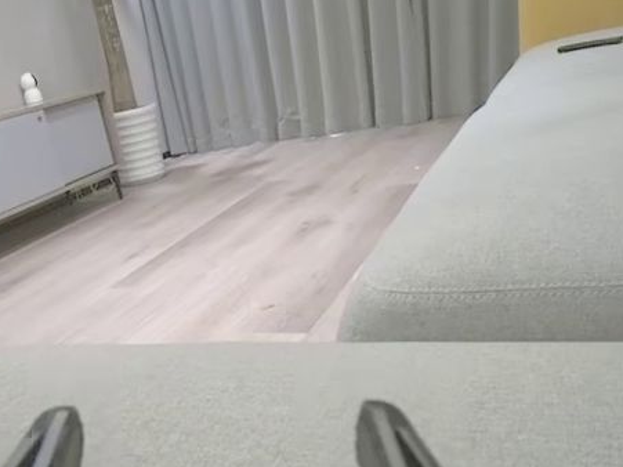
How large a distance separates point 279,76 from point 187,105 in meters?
0.63

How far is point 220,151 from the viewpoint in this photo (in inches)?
172.03

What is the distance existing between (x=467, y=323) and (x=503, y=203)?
18.1cm

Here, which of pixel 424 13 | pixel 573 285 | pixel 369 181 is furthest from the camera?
pixel 424 13

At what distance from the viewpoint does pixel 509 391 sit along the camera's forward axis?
1.171 feet

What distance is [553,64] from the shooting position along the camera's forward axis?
186.5cm

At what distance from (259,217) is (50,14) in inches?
72.94

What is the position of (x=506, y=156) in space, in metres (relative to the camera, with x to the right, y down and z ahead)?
(0.243, -0.092, 0.944)

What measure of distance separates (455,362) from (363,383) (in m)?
0.06

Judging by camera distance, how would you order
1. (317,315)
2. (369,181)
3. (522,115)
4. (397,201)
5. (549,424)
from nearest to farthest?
1. (549,424)
2. (522,115)
3. (317,315)
4. (397,201)
5. (369,181)

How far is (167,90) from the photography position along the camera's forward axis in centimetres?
439.4

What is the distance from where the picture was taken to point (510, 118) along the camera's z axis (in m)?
1.23

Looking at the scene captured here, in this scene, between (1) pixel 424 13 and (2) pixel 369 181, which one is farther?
(1) pixel 424 13

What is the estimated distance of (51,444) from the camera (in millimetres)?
91

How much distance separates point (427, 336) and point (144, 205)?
8.555 ft

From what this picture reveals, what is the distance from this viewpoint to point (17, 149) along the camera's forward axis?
268.8 cm

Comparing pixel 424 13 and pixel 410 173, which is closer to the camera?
pixel 410 173

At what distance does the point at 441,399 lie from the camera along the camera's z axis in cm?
35.5

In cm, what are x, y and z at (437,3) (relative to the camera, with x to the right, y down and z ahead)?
(60.7, -112.5, 381.6)

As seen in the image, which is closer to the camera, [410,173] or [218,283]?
[218,283]

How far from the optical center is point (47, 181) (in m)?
2.84

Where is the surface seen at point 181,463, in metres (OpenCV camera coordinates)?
(-0.064, 0.114, 0.322)

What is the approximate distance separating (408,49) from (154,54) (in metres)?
1.53
